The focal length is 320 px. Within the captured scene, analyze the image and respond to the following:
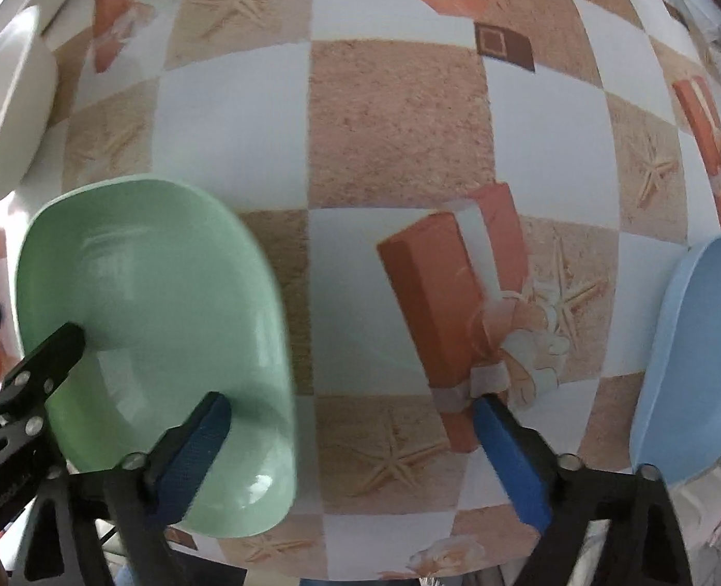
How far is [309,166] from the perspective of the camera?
0.359 feet

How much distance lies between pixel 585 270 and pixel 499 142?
0.068 metres

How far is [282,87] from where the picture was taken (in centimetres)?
10.2

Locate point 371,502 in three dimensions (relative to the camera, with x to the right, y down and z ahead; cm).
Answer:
(0.7, 10.9, 14.1)

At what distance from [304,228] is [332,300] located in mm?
29

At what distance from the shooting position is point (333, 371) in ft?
0.414

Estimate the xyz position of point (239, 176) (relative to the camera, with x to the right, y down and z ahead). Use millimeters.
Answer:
(-45, -45, 109)

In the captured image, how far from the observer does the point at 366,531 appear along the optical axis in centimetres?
14.5

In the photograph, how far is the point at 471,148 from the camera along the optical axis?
10.9cm

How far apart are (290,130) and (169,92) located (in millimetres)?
63

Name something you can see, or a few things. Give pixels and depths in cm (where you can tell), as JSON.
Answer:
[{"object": "table", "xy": [389, 122], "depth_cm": 10.6}, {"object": "light blue plate", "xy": [695, 355]}, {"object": "pale green rounded bowl", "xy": [152, 288]}]

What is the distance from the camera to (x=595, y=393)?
0.425ft

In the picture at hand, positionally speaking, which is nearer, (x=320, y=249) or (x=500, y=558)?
(x=320, y=249)

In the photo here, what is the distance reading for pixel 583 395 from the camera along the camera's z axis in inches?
5.10

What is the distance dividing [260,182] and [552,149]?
4.64 inches

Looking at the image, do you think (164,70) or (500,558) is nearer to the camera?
(164,70)

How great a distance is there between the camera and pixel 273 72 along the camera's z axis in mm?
100
